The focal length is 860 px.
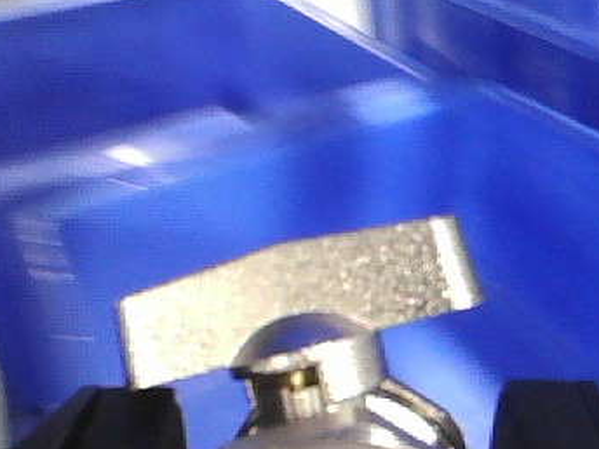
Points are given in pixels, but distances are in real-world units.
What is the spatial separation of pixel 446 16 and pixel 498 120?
10.97 inches

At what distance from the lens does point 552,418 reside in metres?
0.10

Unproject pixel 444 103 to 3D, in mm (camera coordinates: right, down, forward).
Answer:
(101, -84, 594)

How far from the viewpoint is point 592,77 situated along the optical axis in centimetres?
64.1

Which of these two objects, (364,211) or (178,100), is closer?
(364,211)

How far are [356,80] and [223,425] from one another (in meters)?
0.37

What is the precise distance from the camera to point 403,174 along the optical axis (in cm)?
60.5

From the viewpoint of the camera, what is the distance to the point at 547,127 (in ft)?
1.73

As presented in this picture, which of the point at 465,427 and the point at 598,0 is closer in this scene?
the point at 465,427

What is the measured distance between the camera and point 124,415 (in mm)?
110

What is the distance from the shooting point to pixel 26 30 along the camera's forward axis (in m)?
0.88

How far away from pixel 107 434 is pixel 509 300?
0.52m

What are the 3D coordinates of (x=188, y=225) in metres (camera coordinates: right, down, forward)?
(-0.070, 0.000, 0.547)

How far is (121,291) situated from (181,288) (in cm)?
41.5

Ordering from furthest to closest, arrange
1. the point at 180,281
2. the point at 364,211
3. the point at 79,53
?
the point at 79,53
the point at 364,211
the point at 180,281

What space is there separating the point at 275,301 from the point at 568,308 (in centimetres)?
46.3

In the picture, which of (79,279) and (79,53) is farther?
(79,53)

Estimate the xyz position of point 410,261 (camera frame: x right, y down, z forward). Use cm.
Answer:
(1.7, 0.6, 13.1)

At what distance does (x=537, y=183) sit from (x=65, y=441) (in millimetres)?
483

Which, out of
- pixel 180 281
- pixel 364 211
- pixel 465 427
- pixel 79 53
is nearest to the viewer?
pixel 180 281

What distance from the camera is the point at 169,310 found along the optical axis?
0.399 feet

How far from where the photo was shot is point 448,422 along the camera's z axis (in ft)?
0.37

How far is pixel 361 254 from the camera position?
129 millimetres
